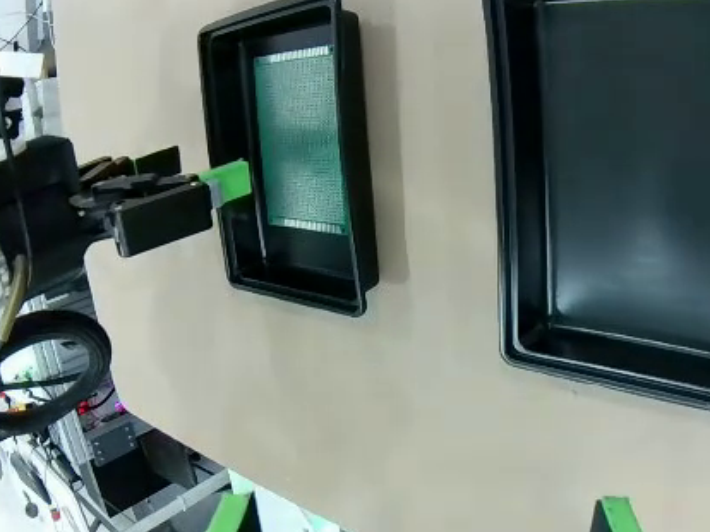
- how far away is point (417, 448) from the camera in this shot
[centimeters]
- roughly 40.2 centimeters
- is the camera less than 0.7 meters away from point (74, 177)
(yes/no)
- yes
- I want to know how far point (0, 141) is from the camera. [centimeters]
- roughly 29.8 centimeters
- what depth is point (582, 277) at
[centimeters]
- roughly 28.7 centimeters
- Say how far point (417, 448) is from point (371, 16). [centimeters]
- roughly 27.9 centimeters
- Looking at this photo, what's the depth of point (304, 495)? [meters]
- roughly 0.517 meters
